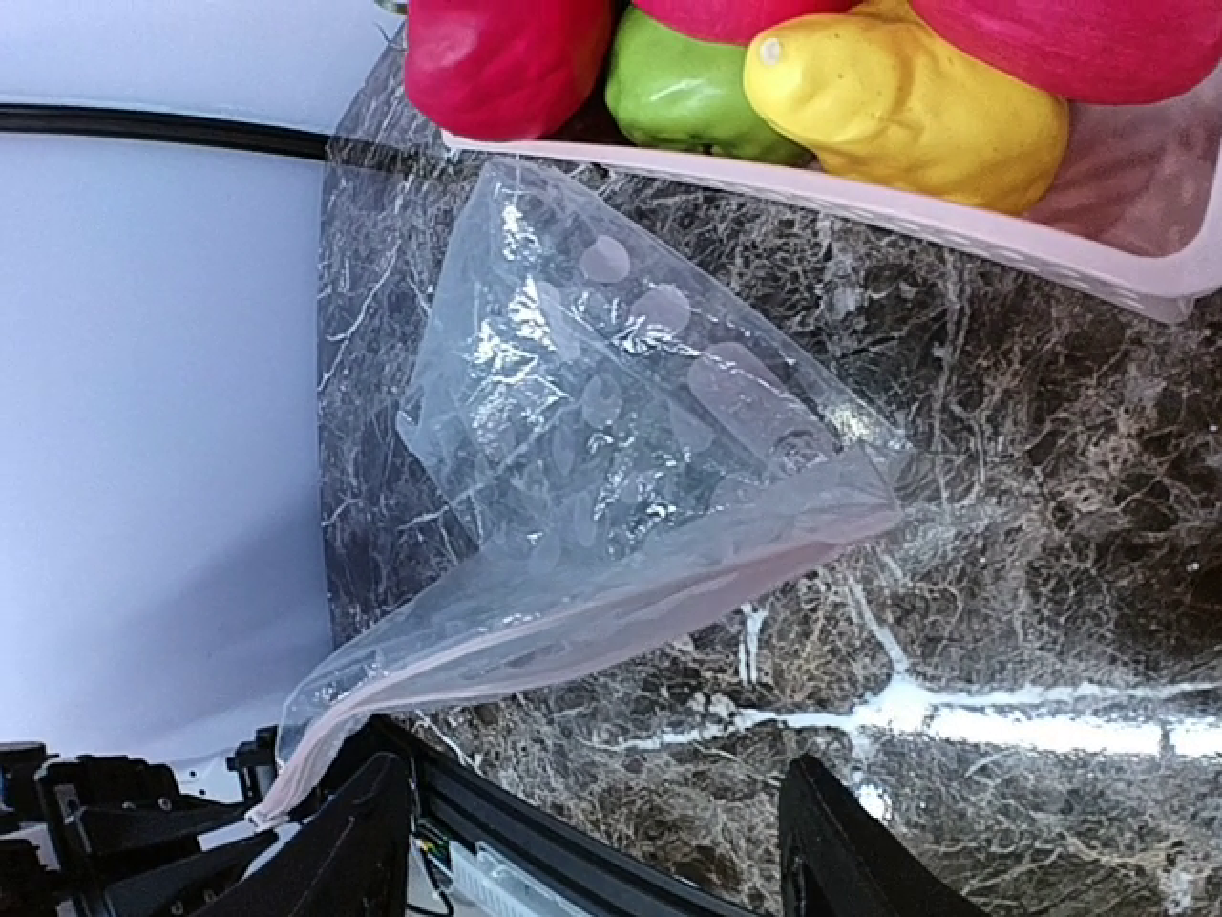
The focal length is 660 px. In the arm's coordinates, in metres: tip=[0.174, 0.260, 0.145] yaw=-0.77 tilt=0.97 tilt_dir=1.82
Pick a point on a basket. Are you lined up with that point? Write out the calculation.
Basket: pixel (1127, 228)
Going straight down, the gripper lands at: (942, 627)
Gap right in the image ≈ 0.063 m
Gap up in the image ≈ 0.113 m
Image right, in the arm's axes = (cos(yaw), sin(yaw)) = (cos(-0.77), sin(-0.77)) = (0.718, -0.696)
Image up, in the arm's axes = (-sin(yaw), cos(yaw)) = (0.696, 0.718)
Move = gap right × image right + gap up × image up = 0.063 × (0.718, -0.696) + 0.113 × (0.696, 0.718) = (0.124, 0.037) m
New position = tip + move = (0.174, 0.260) + (0.124, 0.037) = (0.298, 0.297) m
Distance to move = √(0.124² + 0.037²) = 0.129 m
Lined up (within 0.02 m)? 0.129 ≥ 0.02, so no
